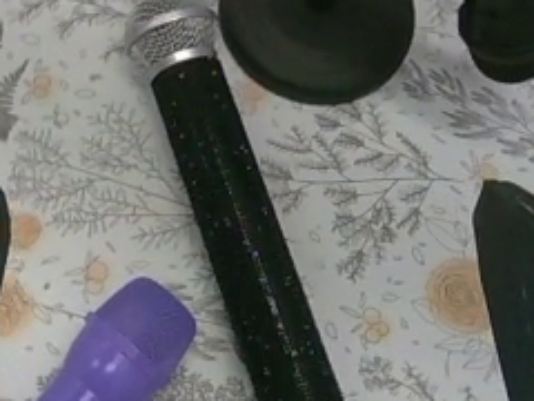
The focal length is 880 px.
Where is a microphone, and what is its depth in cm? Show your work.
Position in the image: (172, 27)
Edge pixels: (196, 219), (267, 195)
Span in pixels = √((267 − 196)² + (219 − 195)²) = 75 px
Real span ≈ 3.7 cm
Depth = focal length × real span / span in pixels = 880 × 3.7 / 75 = 43.4 cm
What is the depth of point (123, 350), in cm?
38.3
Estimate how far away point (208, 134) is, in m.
0.438
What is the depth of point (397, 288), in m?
0.457
